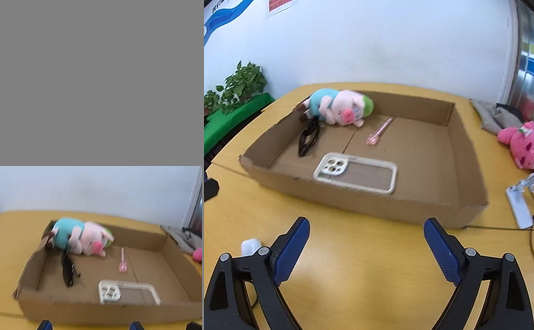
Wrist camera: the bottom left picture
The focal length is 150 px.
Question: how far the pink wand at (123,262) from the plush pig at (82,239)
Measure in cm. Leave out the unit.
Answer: 13.8

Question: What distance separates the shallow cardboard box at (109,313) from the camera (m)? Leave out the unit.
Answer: 0.227

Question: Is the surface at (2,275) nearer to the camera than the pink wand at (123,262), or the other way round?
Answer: surface at (2,275)

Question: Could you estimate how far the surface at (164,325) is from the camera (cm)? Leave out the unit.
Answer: 28.3

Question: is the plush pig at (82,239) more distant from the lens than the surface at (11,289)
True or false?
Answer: true

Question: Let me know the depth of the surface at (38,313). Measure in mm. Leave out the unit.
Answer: 218

